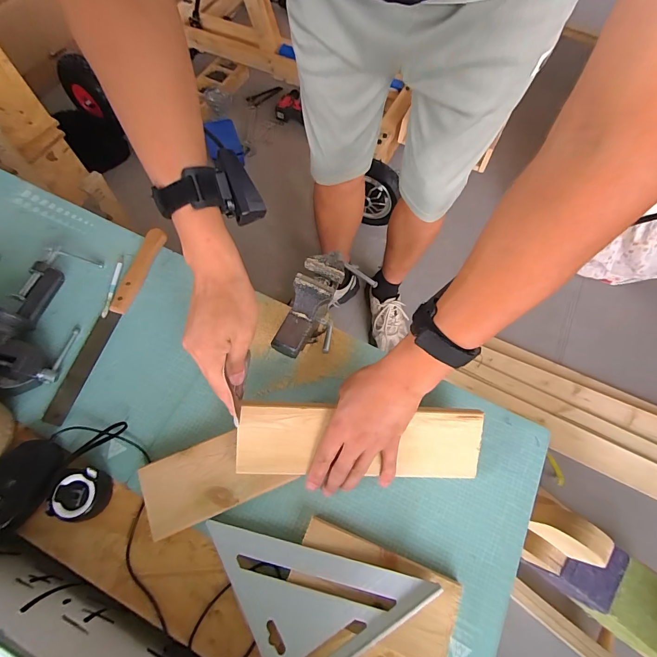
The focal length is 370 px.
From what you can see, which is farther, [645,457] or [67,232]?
[645,457]

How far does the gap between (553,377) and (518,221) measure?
3.206 ft

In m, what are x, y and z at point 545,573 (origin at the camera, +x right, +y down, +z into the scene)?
(0.415, 0.468, 0.700)

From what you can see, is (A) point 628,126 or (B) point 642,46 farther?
(A) point 628,126

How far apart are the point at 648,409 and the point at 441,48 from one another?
3.737ft

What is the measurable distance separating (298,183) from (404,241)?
0.837m

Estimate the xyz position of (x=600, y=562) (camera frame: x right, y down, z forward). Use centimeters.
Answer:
(42.9, 36.9, 57.8)

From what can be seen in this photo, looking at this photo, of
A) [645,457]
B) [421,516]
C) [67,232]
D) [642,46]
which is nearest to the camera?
[642,46]

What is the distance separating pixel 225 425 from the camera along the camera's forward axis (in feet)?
1.522

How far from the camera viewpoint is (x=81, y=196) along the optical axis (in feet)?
3.856

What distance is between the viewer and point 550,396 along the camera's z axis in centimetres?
101.6

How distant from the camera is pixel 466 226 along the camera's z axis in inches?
49.13

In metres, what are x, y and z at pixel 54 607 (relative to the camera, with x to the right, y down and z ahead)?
(-0.291, 0.296, 0.388)

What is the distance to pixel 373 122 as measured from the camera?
0.618 m

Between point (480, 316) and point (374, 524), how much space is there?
28.1 cm

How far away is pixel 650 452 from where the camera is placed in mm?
978

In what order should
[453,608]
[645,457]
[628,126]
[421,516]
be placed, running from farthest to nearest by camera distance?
1. [645,457]
2. [421,516]
3. [453,608]
4. [628,126]

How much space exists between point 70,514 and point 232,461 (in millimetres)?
176

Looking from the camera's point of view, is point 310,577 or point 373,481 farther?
point 373,481

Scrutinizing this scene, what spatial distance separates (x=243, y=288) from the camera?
351mm

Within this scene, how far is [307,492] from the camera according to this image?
44.1 cm

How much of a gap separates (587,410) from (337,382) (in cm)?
88.2

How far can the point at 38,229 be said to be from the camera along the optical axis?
1.896 feet
